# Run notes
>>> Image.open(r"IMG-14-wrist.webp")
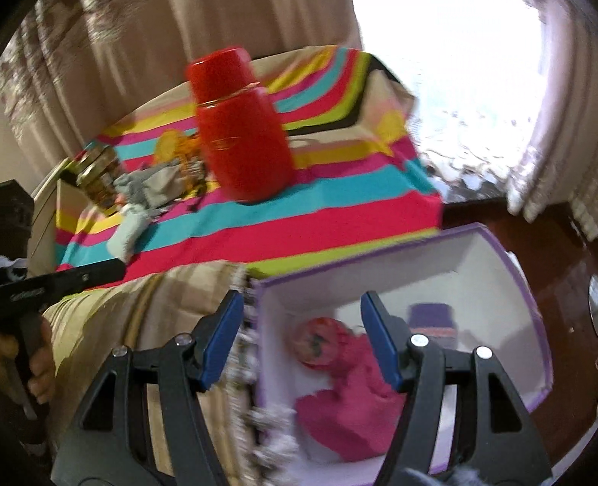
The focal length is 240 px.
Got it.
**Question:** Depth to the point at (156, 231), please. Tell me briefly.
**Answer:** Roughly 37.1 centimetres from the viewpoint.

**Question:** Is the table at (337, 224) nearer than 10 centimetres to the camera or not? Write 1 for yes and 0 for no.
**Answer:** 0

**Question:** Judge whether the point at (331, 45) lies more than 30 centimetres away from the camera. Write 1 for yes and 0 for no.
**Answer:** 1

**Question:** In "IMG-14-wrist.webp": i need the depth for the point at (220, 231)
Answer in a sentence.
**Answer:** The camera is 33.3 centimetres from the point at (220, 231).

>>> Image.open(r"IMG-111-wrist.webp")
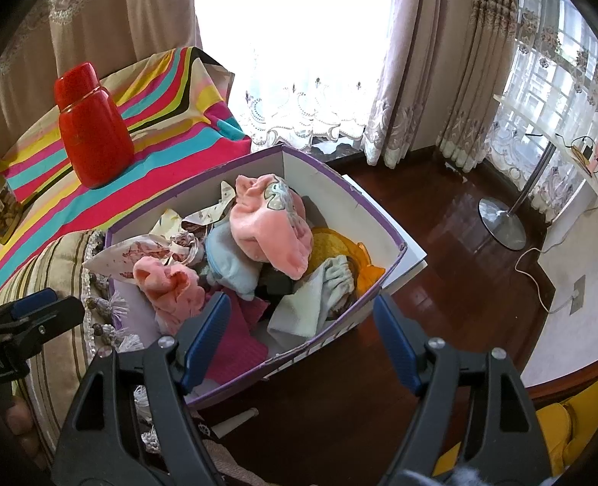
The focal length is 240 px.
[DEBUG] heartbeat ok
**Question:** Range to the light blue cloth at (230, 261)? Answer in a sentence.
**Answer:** The light blue cloth at (230, 261) sits about 24.7 centimetres away.

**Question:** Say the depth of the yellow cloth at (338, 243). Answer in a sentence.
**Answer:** That's 32.9 centimetres.

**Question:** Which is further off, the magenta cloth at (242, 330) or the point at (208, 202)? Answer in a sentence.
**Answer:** The point at (208, 202) is the farther one.

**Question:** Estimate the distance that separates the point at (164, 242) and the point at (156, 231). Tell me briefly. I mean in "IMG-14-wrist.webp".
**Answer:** Close to 4.2 centimetres.

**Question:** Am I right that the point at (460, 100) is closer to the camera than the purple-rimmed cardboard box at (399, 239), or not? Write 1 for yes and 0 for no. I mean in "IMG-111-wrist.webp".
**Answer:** 0

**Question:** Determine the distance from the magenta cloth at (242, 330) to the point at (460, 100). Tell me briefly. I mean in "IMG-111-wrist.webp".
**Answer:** Around 158.9 centimetres, point to point.

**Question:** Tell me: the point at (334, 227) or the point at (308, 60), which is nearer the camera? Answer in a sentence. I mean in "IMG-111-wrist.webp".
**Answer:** The point at (334, 227) is nearer the lens.

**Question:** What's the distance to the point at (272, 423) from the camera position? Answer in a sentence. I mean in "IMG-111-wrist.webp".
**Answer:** The depth is 60.5 centimetres.

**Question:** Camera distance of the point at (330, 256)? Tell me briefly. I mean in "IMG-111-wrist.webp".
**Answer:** Looks like 30.6 centimetres.

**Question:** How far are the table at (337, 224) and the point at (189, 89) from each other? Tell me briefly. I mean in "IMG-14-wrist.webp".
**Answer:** Just about 63.5 centimetres.

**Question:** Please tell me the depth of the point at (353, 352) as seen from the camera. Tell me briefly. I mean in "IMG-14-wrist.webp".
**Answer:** Looks like 26.8 centimetres.

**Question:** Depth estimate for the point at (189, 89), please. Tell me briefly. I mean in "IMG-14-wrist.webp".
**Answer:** About 54.7 centimetres.

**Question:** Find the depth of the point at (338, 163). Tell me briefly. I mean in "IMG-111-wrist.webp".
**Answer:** Estimated at 121.7 centimetres.

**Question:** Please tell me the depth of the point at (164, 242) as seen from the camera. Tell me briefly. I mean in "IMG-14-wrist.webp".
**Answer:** Estimated at 35.0 centimetres.

